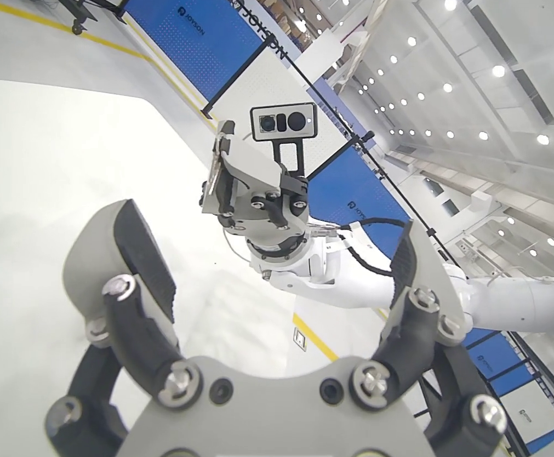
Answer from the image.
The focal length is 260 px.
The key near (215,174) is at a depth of 0.16 m.
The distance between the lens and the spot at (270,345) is 0.46 m.
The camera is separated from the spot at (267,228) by 0.22 m.
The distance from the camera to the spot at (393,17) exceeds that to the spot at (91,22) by 2.46 m.
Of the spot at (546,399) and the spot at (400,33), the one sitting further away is the spot at (400,33).
